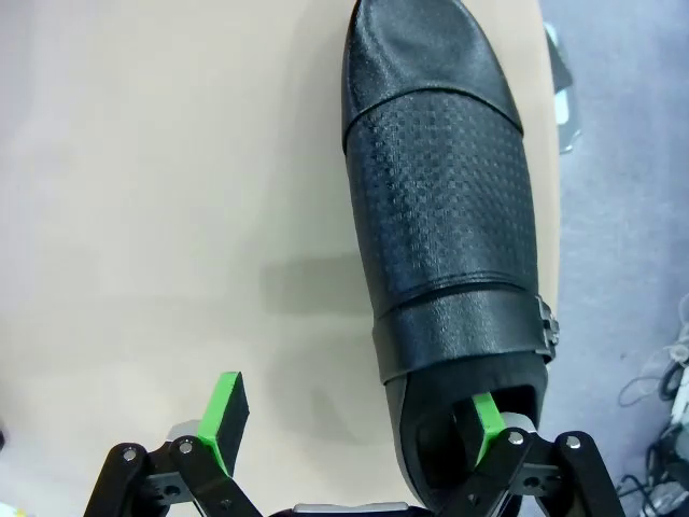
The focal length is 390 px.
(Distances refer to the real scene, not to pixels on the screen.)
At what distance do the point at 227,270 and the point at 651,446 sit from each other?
2504 mm

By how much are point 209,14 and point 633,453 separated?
2.490m

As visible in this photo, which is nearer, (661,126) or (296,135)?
(296,135)

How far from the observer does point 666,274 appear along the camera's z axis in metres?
1.207

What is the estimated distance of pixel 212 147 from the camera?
0.182m

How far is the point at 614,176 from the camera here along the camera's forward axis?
42.70 inches

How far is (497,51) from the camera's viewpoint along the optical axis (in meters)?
0.167

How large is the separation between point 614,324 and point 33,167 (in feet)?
5.529

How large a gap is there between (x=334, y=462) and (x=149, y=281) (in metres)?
0.175

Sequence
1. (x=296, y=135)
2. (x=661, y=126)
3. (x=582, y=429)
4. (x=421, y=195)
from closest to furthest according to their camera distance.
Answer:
(x=421, y=195)
(x=296, y=135)
(x=661, y=126)
(x=582, y=429)

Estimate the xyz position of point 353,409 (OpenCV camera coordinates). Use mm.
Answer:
(6, 92, 237)

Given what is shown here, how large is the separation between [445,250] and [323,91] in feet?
0.326

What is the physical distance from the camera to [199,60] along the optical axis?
0.547 ft

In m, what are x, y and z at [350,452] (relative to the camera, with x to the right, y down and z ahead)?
(0.004, 0.130, 0.251)

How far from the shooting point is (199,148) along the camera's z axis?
182mm

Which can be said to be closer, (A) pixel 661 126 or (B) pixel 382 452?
(B) pixel 382 452

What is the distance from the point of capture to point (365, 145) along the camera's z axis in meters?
0.145

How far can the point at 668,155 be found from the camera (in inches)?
41.52

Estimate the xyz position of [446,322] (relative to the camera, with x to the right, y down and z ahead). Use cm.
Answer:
(3.4, 1.9, 12.6)

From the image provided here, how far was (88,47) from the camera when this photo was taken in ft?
0.520

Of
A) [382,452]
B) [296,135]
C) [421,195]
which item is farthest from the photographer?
[382,452]

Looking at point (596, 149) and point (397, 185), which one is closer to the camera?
point (397, 185)

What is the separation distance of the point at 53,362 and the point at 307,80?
0.850ft
